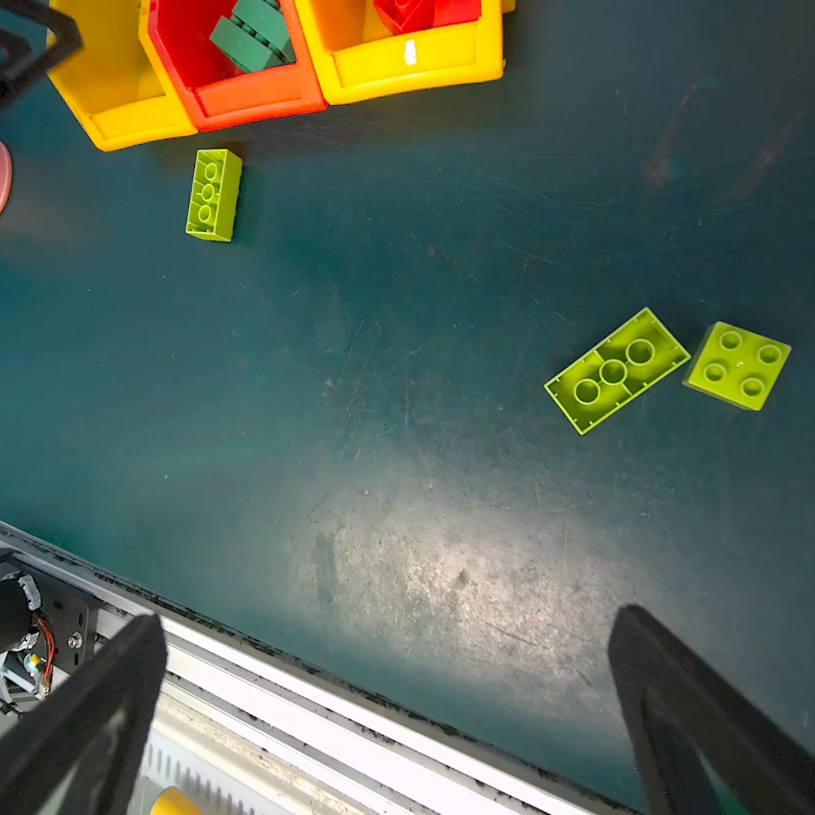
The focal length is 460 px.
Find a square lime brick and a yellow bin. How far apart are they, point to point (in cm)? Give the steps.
Square lime brick: at (735, 369), depth: about 22.5 cm
Yellow bin: at (368, 63), depth: about 28.9 cm
Offset in the image plane: about 25.8 cm
Depth offset = 28.9 - 22.5 = 6.4 cm
Distance = sqrt(offset in the image plane^2 + depth offset^2) = sqrt(25.8^2 + 6.4^2) = 26.6 cm
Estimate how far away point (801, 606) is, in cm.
22.6
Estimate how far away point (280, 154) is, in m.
0.36
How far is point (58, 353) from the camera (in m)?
0.47
